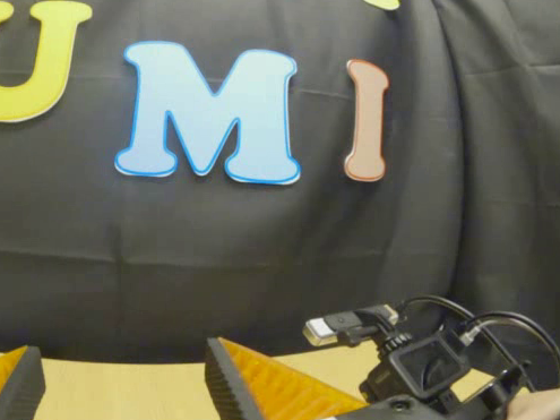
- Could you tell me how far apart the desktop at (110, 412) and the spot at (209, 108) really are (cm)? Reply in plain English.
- 71.3 centimetres or so.
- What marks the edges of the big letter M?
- It has a darker blue outline running around its edges.
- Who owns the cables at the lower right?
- The photo can't tell me that.
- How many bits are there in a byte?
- Eight bits
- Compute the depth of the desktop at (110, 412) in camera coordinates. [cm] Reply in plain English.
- Roughly 41.5 centimetres.
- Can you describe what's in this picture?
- Colourful letters hang on a dark cloth above a pale wooden surface, with orange and black gripper fingers and a black device with cables in front.
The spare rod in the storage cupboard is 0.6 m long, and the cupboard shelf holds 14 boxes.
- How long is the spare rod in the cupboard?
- 0.6 m
